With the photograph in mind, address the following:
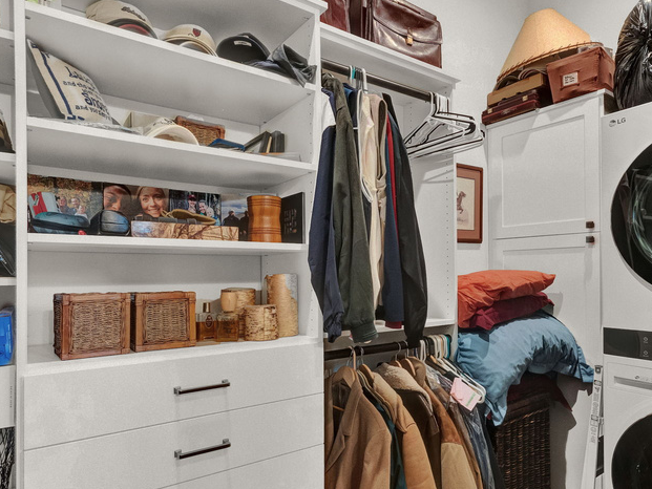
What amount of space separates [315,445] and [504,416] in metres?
0.89

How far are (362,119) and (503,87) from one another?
1.34m

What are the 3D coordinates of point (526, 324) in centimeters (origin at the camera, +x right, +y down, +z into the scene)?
(92, 37, 197)

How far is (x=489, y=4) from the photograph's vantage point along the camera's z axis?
2699 millimetres

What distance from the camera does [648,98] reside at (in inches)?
67.9

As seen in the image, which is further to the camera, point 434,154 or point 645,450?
point 434,154

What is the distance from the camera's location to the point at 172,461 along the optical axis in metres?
1.09

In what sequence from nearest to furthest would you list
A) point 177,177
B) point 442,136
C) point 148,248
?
point 148,248
point 177,177
point 442,136

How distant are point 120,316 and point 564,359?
188cm

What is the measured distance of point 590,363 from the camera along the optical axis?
6.58 feet

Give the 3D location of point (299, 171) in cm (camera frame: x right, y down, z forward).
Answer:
(-9, -23, 144)

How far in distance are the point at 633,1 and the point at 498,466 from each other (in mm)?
2441

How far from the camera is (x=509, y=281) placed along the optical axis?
199cm

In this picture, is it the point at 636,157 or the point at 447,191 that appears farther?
the point at 447,191

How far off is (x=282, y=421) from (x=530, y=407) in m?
1.30

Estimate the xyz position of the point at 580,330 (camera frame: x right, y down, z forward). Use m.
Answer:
(1.22, 0.42, 2.05)

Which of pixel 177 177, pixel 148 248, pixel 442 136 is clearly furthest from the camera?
pixel 442 136

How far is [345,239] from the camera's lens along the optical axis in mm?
1330

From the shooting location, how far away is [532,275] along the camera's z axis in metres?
2.08

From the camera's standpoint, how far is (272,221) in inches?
57.6

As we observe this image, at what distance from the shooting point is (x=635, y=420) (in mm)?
1495

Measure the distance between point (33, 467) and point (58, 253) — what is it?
644mm
